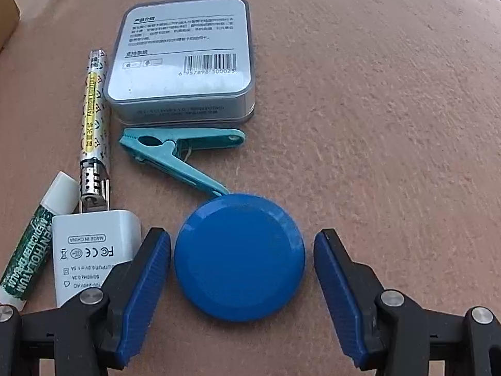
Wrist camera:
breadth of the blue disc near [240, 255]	5.0 centimetres
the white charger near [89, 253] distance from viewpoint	10.4 centimetres
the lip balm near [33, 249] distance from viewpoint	11.3 centimetres
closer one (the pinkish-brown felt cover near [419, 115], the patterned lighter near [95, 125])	The patterned lighter
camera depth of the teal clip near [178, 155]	13.9 centimetres
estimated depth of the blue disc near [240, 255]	11.2 centimetres
